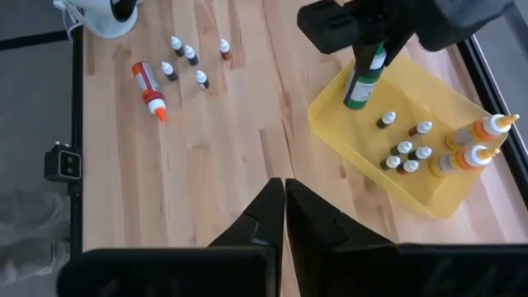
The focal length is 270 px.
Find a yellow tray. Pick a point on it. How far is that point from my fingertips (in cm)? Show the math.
Where the fingertips would meet: pixel (288, 192), depth ≈ 10.9 cm
Yellow tray: pixel (411, 93), depth ≈ 48.2 cm
Ahead = object depth - fingertip depth = 48.2 - 10.9 = 37.3 cm
Right of the fingertips ≈ 25.8 cm
Down from the fingertips ≈ -11.5 cm
Straight-line distance = √(ahead² + right² + down²) = √(37.3² + 25.8² + (-11.5)²) = 46.8 cm
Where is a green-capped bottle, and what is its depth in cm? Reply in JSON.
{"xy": [361, 81], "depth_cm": 33.8}
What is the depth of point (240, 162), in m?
0.465
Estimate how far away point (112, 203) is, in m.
0.453
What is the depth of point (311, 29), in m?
0.236
